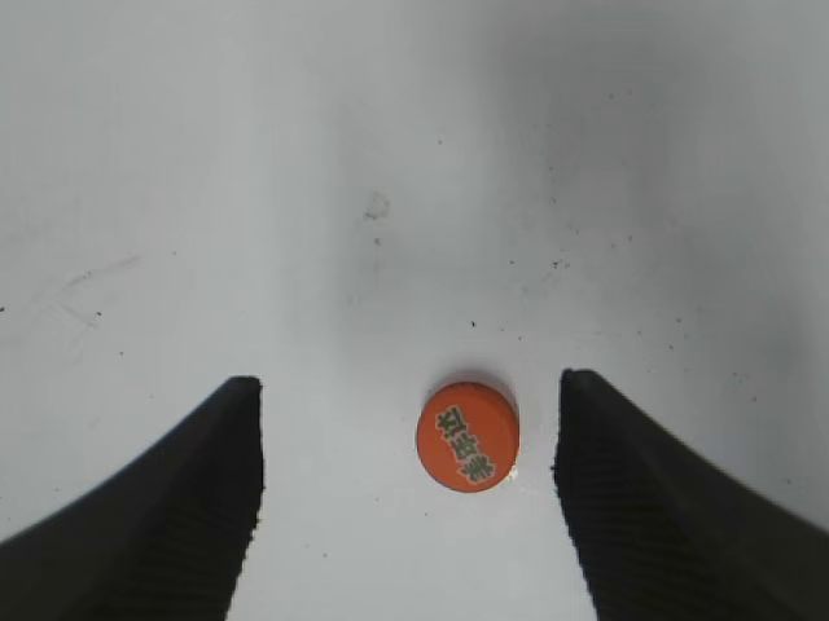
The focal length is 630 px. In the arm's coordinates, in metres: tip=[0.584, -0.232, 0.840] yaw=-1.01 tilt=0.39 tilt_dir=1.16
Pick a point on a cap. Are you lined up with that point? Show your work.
Cap: pixel (466, 436)
Where the gripper would land: (459, 347)
Error right in the picture ≈ 0.003 m
Error up in the picture ≈ -0.025 m
Picture right, in the arm's axes = (cos(yaw), sin(yaw)) = (cos(-1.01), sin(-1.01)) = (0.532, -0.847)
Picture up, in the arm's axes = (-sin(yaw), cos(yaw)) = (0.847, 0.532)
Move = error right · picture right + error up · picture up = 0.003 · (0.532, -0.847) + (-0.025) · (0.847, 0.532) = (-0.020, -0.016) m
New position = tip + move = (0.584, -0.232) + (-0.020, -0.016) = (0.564, -0.248) m
Distance to move = √((-0.020)² + (-0.016)²) = 0.026 m
Lined up (within 0.02 m)? 0.026 ≥ 0.02, so no
